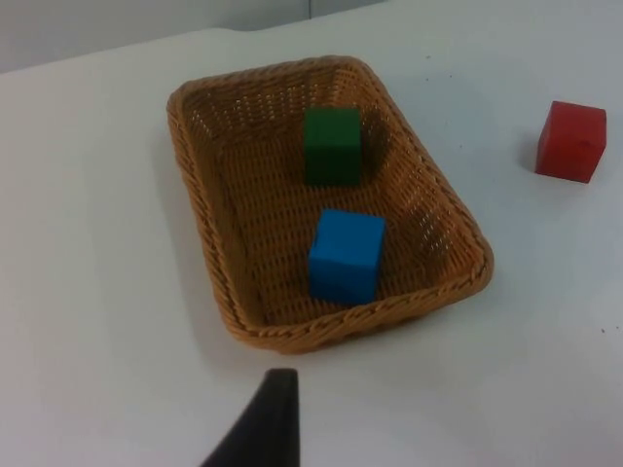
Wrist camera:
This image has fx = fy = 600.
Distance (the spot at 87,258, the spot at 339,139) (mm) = 234
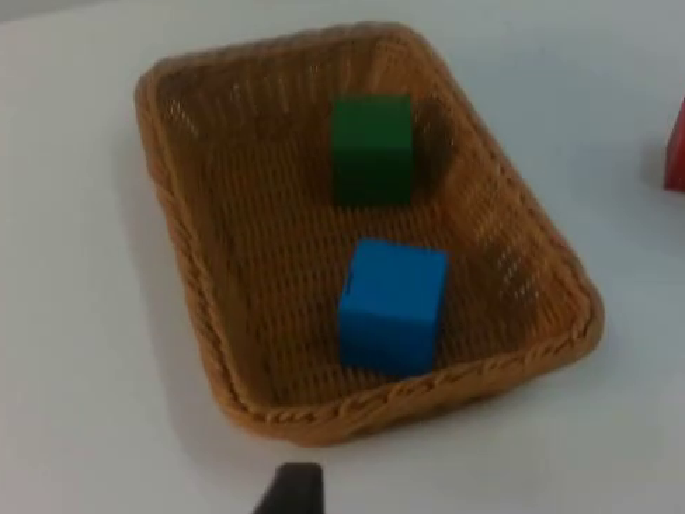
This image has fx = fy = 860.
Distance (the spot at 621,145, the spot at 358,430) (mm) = 295
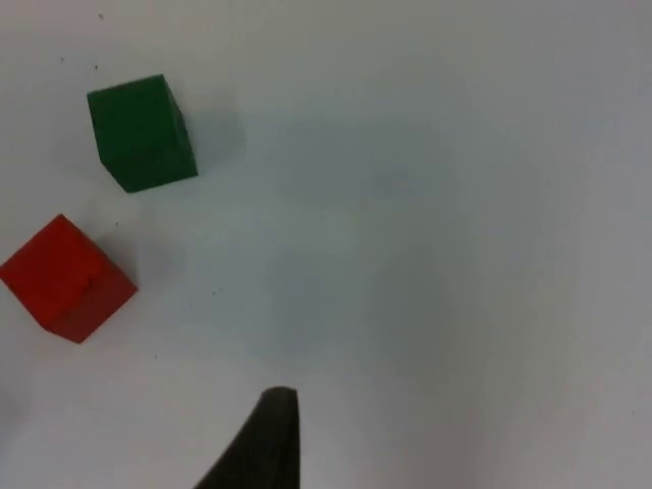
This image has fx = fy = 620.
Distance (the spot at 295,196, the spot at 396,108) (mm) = 98
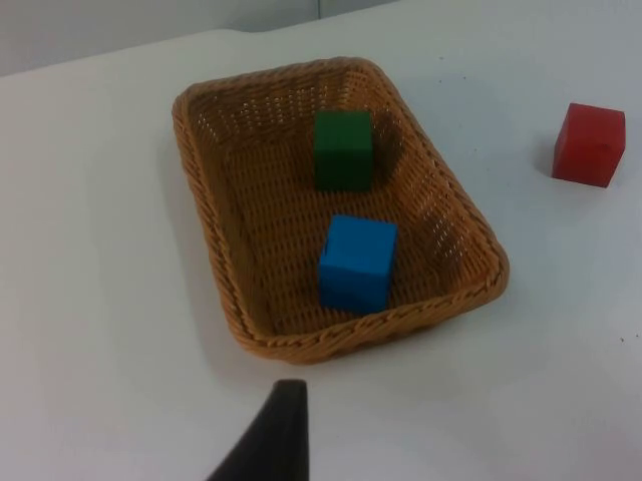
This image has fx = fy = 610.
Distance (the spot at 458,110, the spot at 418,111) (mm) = 41
